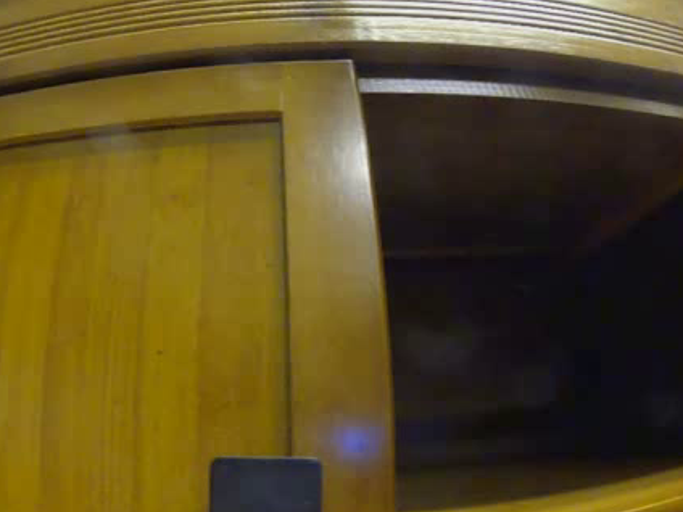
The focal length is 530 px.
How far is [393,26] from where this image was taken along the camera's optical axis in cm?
23.0

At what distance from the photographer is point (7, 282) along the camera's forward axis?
170mm

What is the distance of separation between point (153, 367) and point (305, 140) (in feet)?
0.37

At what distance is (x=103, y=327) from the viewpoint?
0.17 m

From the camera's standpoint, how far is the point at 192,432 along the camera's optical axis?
6.14 inches

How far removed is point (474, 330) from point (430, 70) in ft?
1.25

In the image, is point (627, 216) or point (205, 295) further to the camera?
point (627, 216)

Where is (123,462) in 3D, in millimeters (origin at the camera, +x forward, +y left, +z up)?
(149, 72, -79)

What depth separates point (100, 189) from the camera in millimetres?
189

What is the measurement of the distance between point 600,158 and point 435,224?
0.17 metres

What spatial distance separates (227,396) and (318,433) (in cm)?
3.3

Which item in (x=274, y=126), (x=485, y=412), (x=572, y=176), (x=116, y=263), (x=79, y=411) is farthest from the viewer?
(x=485, y=412)

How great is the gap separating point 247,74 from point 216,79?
14 mm

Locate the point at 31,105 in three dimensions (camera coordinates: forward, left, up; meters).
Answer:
(0.202, 0.142, 0.085)

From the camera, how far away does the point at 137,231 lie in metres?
0.18

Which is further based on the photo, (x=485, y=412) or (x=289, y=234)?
(x=485, y=412)

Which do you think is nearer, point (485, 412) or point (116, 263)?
point (116, 263)

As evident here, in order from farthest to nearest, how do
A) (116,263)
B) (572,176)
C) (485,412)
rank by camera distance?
(485,412), (572,176), (116,263)

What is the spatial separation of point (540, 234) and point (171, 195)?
0.39m

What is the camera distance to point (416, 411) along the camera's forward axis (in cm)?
51.7

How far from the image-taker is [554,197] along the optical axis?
0.38 metres

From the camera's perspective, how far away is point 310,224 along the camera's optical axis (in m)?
0.19

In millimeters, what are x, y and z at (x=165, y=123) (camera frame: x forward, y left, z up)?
(203, 73, 65)
